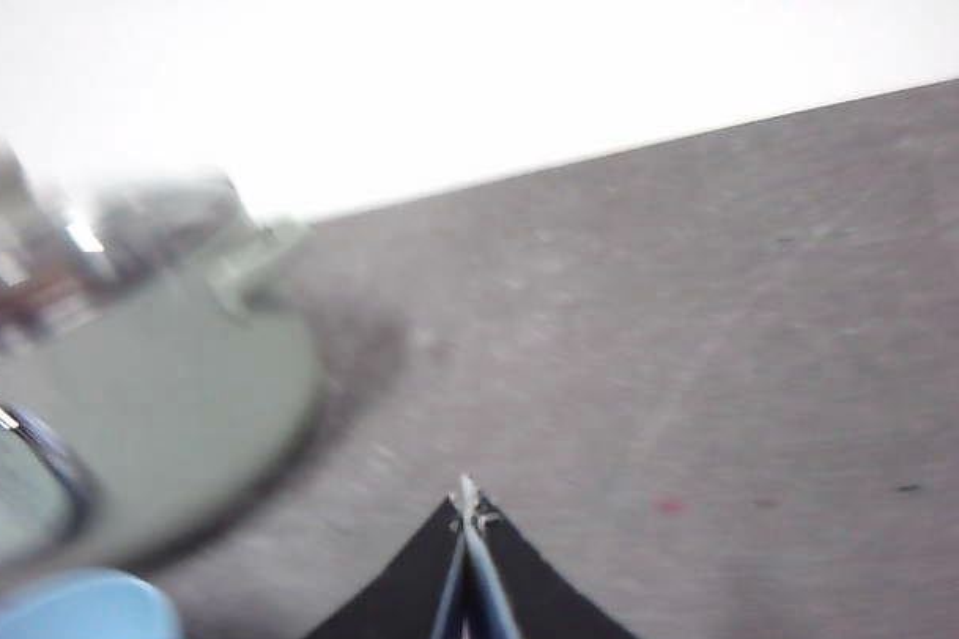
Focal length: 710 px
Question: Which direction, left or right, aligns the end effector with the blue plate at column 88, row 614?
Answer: Left.

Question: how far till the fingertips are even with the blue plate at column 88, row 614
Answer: 11.5 centimeters.

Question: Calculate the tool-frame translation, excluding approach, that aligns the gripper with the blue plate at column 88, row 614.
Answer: 15.0 centimeters to the left, 11.9 centimeters down.

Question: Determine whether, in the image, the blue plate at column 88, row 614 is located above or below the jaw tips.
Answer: Below.

